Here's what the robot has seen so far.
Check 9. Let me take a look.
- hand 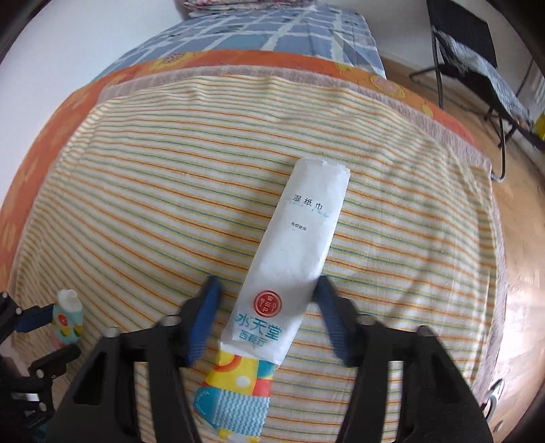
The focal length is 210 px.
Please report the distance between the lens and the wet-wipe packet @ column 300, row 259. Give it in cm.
11.6 centimetres
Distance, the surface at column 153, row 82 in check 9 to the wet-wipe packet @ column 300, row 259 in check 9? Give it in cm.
31.4 centimetres
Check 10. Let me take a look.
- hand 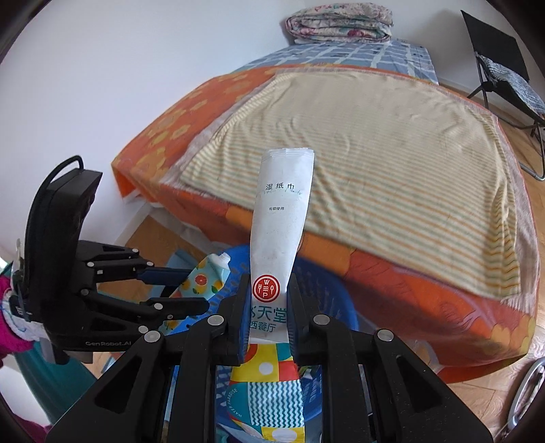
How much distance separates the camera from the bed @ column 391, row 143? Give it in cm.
24.5 centimetres
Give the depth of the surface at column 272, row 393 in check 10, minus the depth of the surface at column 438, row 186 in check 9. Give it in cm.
-6.2 centimetres
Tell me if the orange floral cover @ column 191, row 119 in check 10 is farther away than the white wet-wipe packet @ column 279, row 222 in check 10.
Yes
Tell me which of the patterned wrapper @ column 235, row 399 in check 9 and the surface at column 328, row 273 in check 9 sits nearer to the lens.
The patterned wrapper @ column 235, row 399 in check 9
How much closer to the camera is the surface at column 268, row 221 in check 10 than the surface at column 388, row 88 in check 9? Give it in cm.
11.2 centimetres
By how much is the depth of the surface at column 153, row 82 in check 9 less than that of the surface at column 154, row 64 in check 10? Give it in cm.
38.1 centimetres
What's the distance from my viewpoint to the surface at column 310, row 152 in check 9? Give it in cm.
15.6 centimetres
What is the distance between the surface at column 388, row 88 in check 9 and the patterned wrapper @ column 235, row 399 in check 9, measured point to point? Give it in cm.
39.5 centimetres
